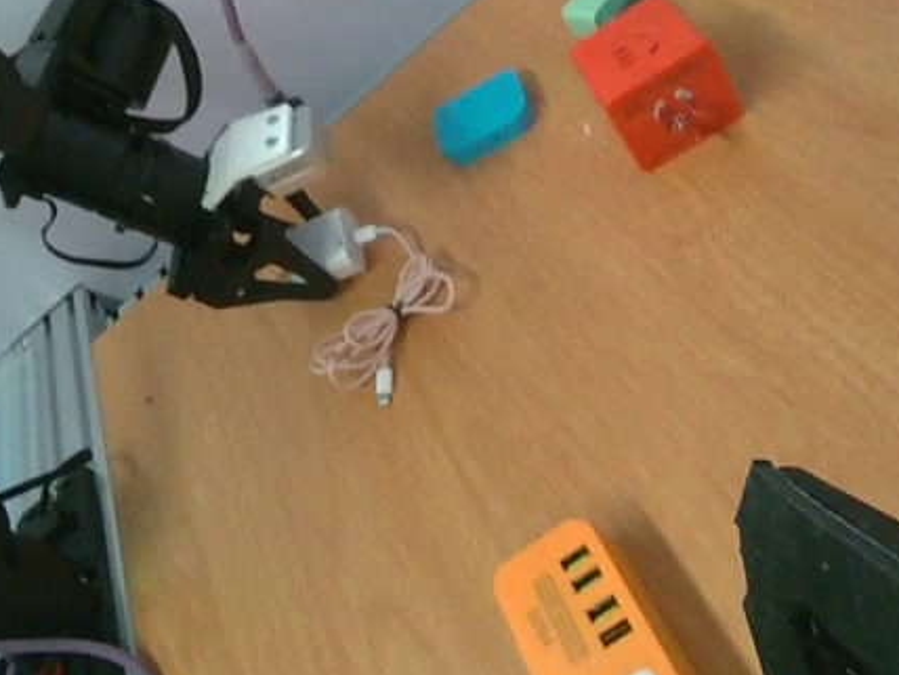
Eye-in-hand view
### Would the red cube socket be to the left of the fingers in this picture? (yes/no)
No

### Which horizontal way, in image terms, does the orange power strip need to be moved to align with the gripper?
left

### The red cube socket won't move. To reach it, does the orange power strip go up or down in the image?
up

